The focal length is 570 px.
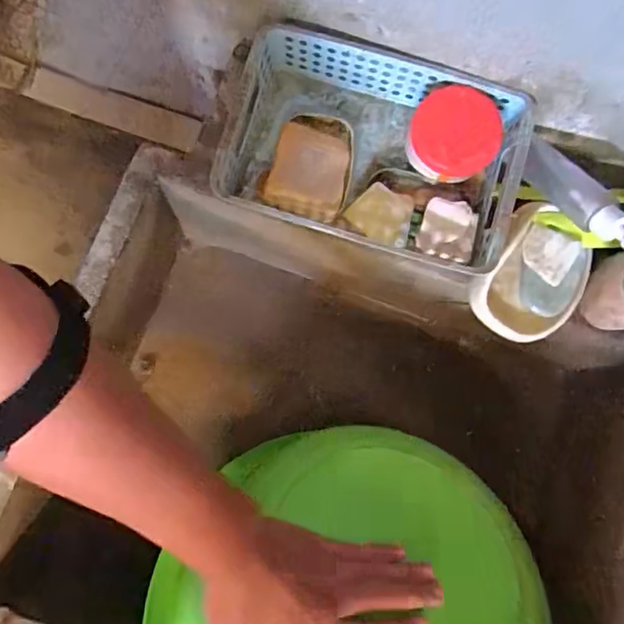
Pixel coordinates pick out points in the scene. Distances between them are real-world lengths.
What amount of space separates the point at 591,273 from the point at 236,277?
40.9 cm

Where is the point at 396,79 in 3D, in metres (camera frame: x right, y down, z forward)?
(0.083, -0.227, 0.536)

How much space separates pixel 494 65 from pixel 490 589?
0.443 meters

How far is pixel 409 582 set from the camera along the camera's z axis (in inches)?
18.62

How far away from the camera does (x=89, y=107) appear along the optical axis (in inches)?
52.49

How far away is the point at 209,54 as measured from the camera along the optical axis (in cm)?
64.9

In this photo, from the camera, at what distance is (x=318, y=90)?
1.896ft

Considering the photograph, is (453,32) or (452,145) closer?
(453,32)

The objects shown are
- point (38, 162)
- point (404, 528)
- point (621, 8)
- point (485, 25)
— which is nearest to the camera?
point (621, 8)

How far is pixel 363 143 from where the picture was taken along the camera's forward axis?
57.4cm

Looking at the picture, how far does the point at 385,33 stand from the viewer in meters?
0.496

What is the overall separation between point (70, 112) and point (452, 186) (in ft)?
3.646

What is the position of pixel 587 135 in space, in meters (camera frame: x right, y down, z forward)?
(0.261, -0.168, 0.528)

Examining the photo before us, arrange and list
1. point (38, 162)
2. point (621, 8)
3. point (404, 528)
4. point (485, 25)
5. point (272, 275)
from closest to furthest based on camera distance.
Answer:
point (621, 8), point (485, 25), point (404, 528), point (272, 275), point (38, 162)

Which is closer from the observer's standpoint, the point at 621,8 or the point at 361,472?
the point at 621,8

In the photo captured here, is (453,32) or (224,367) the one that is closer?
(453,32)

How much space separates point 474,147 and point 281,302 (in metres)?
0.320

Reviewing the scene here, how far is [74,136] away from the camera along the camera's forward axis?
135.2cm

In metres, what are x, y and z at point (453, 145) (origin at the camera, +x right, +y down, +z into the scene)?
(0.137, -0.162, 0.540)

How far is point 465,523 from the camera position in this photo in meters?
0.522

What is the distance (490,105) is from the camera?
1.690ft

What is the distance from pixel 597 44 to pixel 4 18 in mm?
1454

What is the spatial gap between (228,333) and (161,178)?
0.769ft
